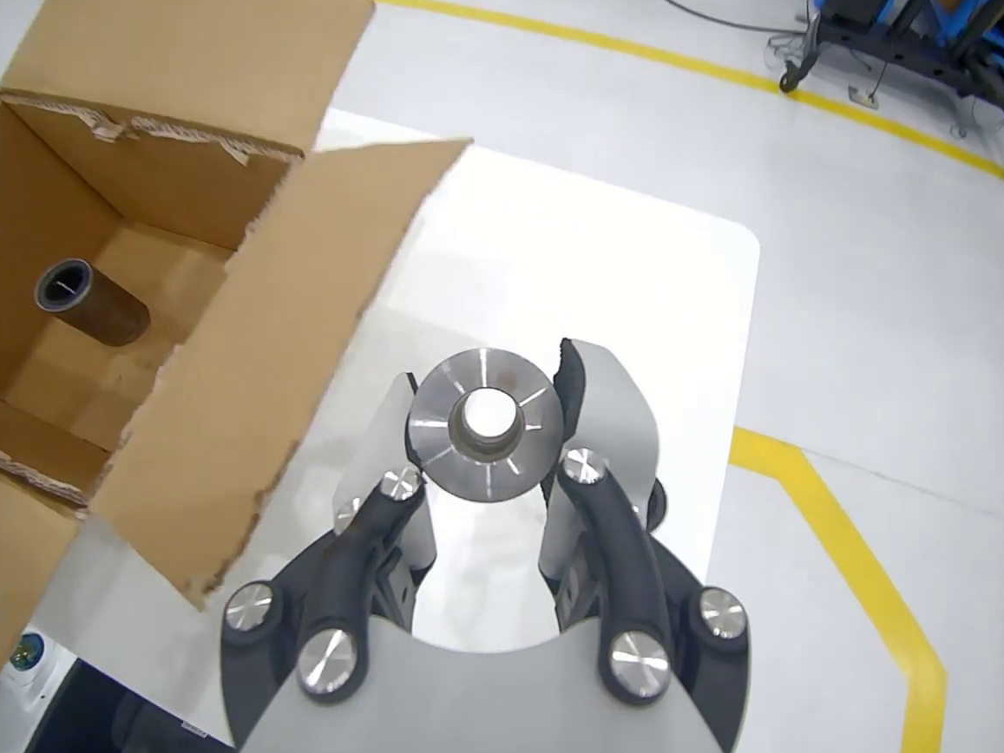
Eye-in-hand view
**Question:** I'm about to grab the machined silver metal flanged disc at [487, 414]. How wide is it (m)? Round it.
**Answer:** 0.04m

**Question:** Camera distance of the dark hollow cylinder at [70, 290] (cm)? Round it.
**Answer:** 34cm

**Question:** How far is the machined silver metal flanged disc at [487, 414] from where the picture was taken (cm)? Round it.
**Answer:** 10cm

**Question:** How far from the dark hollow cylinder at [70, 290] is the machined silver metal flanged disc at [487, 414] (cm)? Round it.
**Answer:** 45cm

